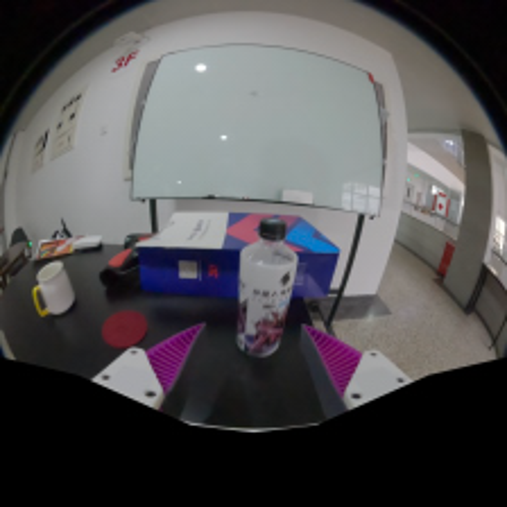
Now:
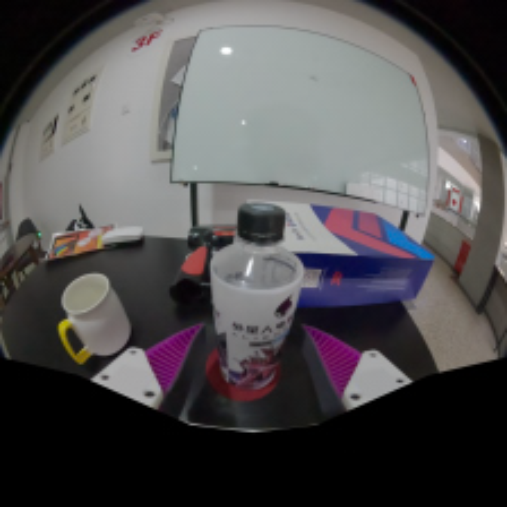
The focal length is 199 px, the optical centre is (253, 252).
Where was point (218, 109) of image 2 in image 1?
[168, 133]
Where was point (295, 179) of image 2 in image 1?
[233, 191]
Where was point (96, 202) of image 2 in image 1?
[78, 216]
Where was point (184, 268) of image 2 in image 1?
[110, 262]
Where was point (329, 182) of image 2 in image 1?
[265, 191]
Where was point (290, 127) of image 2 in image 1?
[228, 144]
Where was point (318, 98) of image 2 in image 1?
[256, 112]
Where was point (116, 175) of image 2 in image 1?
[95, 191]
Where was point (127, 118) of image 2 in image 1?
[105, 139]
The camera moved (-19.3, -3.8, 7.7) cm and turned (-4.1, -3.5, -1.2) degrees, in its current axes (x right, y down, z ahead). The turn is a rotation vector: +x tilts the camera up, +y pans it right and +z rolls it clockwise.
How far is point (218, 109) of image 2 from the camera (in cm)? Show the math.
Match in image 1: (168, 133)
Lens distortion: too large to triangulate
Depth by eye ≈ 61.3 cm
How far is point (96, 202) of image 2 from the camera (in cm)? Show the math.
Match in image 1: (78, 216)
Lens distortion: too large to triangulate
Depth by eye ≈ 121.5 cm
